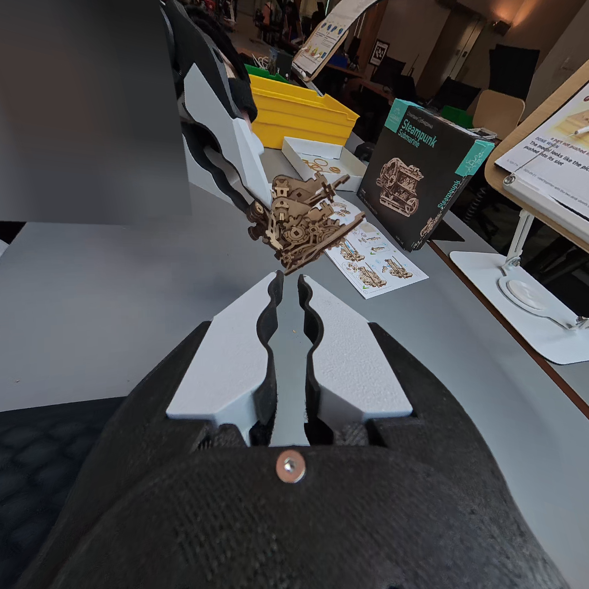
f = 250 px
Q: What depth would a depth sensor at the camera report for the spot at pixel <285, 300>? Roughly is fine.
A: around 29 cm
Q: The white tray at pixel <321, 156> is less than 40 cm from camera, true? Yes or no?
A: no
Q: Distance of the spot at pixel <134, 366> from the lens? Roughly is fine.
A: around 20 cm
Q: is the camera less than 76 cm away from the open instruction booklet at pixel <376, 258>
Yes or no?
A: yes
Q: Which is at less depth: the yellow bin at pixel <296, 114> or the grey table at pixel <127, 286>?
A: the grey table
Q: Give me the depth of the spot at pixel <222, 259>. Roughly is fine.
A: around 31 cm
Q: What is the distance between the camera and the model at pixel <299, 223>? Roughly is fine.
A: around 19 cm
